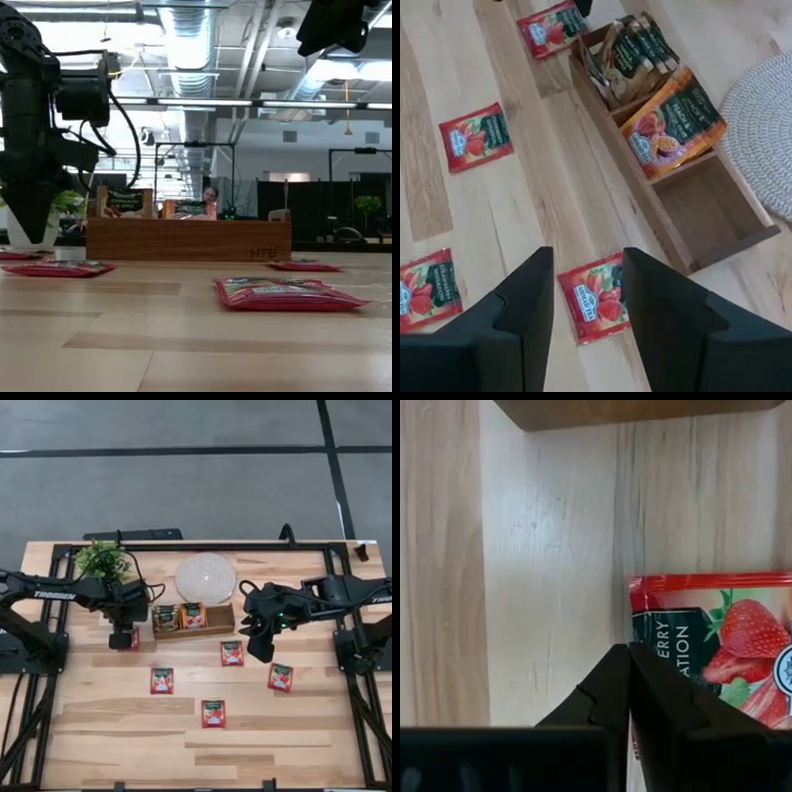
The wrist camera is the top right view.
how far forward must the claw go to be level with the red sachet at <594, 296>
Report lengths in centimeters.

Along the gripper's pointing direction, the red sachet at <594, 296> lies ahead of the fingertips by 18 centimetres.

The red sachet at <594, 296>, left of the hand or right of it?

To grasp the red sachet at <594, 296>, the jaws have to slide right.

Point the gripper at the red sachet at <594, 296>: going by the camera picture, up or down?

Judging by the wrist camera, the tool tip reaches alignment with the red sachet at <594, 296> by moving down.

